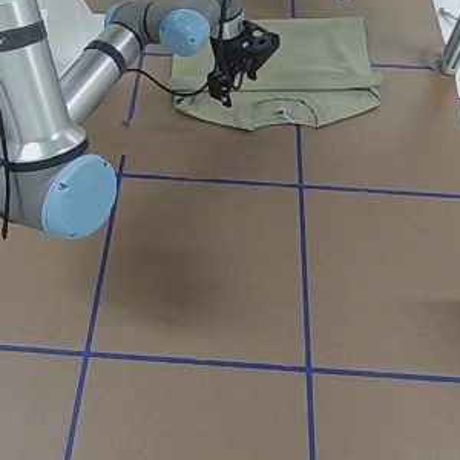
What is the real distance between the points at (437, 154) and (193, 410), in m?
0.79
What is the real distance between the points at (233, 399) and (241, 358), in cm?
7.3
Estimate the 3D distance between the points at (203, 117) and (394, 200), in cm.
47.3
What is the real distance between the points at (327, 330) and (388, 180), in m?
0.39
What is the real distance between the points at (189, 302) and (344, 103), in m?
0.64
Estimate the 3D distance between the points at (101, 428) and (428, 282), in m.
0.67
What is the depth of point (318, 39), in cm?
149.9
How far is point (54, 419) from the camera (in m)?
0.96
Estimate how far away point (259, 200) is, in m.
1.21
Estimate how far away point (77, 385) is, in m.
0.99
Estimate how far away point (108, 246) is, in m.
1.15
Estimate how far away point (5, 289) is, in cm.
109.2
